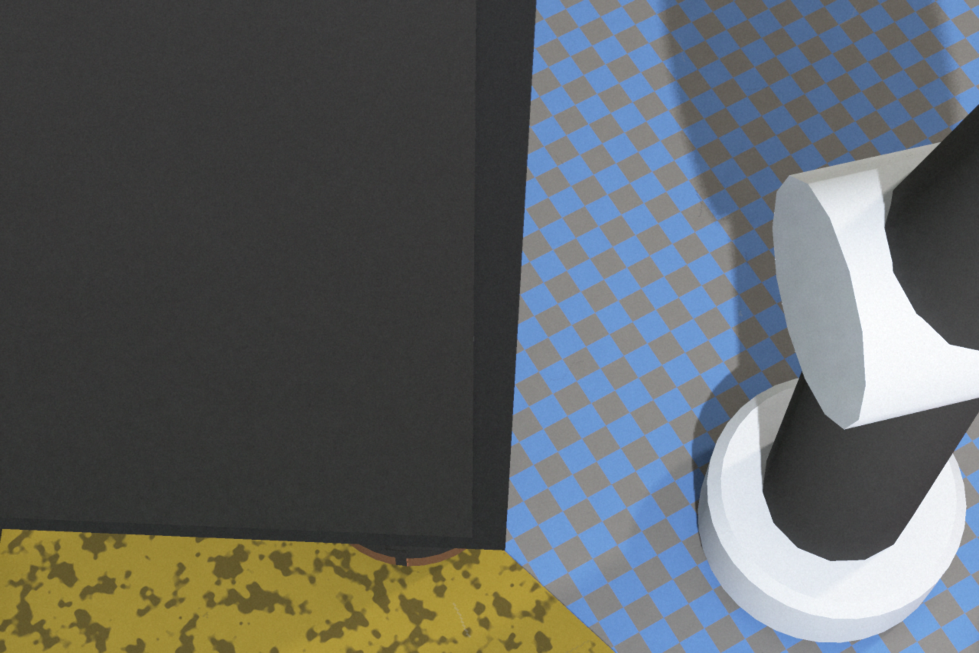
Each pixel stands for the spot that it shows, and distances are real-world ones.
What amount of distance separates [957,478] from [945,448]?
97 mm

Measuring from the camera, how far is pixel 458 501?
477 mm

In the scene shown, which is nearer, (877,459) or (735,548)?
(877,459)

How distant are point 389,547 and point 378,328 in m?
0.234

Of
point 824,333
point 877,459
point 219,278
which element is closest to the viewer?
point 219,278

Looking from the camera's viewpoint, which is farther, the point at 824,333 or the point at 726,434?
the point at 726,434

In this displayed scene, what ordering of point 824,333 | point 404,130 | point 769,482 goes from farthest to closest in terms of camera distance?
1. point 769,482
2. point 824,333
3. point 404,130

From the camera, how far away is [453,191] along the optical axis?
1.094ft

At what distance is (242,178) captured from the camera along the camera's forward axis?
33.2 centimetres

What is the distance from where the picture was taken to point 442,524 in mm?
493

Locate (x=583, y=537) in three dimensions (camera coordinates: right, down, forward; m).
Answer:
(0.032, 0.071, 0.637)

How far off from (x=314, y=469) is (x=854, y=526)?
0.618ft

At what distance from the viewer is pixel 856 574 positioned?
59.6 centimetres

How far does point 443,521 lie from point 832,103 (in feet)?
0.967

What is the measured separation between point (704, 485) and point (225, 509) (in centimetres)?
19.2

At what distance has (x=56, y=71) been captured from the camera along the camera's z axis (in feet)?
0.995

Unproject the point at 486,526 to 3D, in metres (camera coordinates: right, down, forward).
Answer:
(-0.001, 0.052, 0.495)

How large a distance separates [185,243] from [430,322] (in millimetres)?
55

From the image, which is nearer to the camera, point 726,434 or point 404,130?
point 404,130

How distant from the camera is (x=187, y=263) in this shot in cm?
36.3

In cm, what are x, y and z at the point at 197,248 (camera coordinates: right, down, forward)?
(-5.5, -1.5, 35.7)

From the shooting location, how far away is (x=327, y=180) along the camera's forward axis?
0.332 metres

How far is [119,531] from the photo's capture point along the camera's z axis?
1.675 ft
